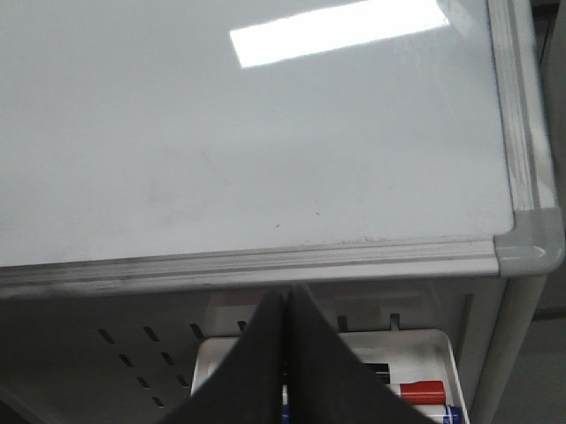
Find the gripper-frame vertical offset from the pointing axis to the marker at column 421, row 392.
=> down 17.2 centimeters
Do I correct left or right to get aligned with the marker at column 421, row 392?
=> right
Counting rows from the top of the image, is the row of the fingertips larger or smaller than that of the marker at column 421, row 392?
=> smaller
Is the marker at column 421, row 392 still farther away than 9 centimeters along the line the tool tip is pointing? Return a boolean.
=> true
